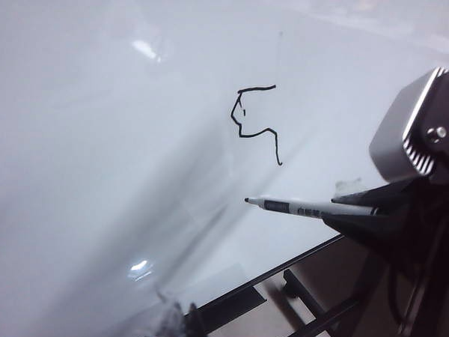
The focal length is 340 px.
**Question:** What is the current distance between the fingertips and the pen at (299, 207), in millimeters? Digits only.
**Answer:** 224

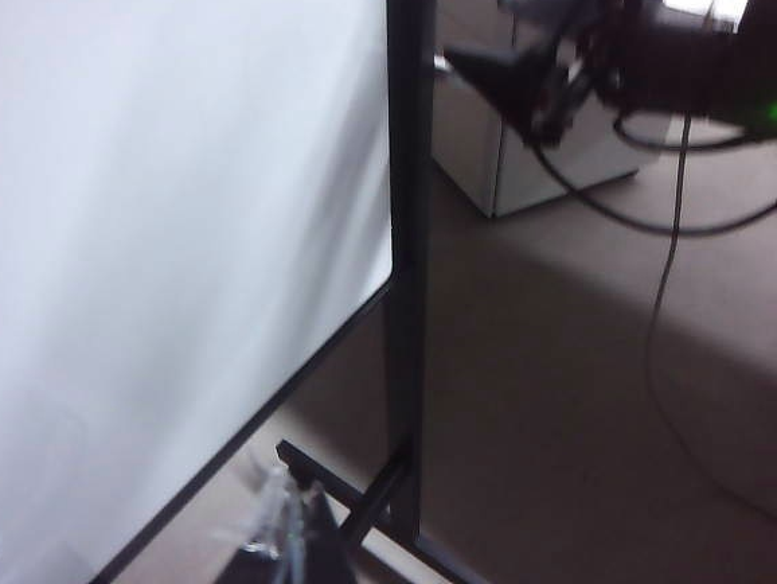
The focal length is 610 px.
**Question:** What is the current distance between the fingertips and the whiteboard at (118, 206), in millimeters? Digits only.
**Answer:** 221

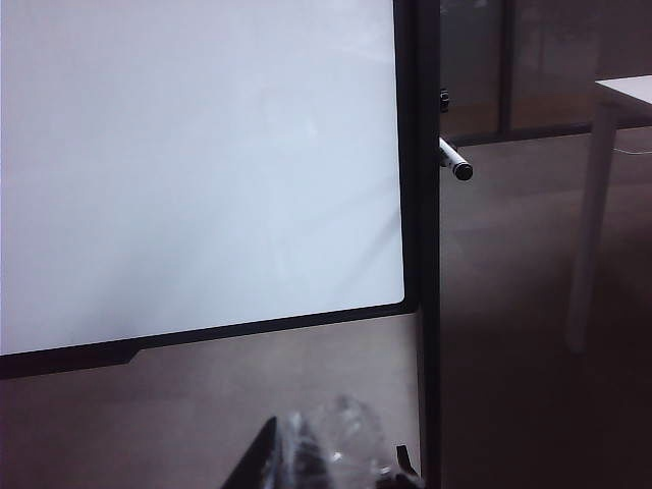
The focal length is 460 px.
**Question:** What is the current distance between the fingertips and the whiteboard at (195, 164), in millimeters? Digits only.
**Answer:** 392

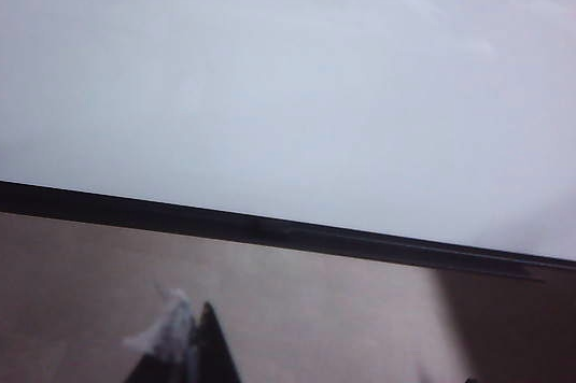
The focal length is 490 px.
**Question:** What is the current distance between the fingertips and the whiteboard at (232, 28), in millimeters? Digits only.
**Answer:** 326

